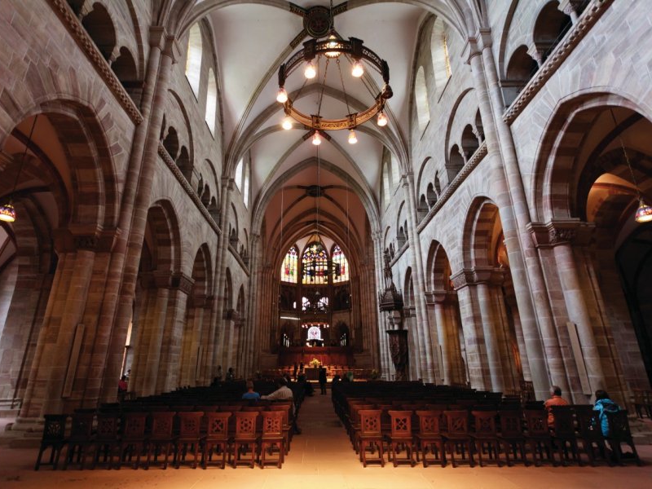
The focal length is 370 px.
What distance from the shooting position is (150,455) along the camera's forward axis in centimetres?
545

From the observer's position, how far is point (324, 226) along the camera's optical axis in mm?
39950

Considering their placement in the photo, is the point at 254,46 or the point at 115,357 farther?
the point at 254,46

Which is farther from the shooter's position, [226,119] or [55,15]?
[226,119]

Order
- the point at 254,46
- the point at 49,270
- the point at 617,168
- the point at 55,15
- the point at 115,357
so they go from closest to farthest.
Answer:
the point at 55,15
the point at 115,357
the point at 617,168
the point at 49,270
the point at 254,46

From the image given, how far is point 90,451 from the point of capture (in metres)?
6.61

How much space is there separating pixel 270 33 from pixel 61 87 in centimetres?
1194

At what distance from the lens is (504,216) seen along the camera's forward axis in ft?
30.5

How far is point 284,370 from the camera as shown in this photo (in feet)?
103

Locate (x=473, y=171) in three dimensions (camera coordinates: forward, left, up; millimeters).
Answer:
(11824, -4667, 2323)

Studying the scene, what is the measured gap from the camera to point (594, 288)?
8.39m

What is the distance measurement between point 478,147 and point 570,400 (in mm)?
7493

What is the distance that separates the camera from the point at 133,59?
30.9 ft

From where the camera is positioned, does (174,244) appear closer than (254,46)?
Yes

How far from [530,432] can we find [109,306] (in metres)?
8.33

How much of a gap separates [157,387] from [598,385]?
12.1m

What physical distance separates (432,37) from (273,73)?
7.31 m

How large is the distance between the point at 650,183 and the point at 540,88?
5.21 m

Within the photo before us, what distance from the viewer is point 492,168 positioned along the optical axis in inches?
385

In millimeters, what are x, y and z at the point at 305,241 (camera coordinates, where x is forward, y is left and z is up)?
(46628, 2695, 371)

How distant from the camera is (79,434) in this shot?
17.8 feet

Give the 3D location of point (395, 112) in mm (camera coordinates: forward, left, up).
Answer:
(19524, -3662, 7007)

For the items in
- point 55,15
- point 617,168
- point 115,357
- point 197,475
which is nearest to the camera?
point 197,475
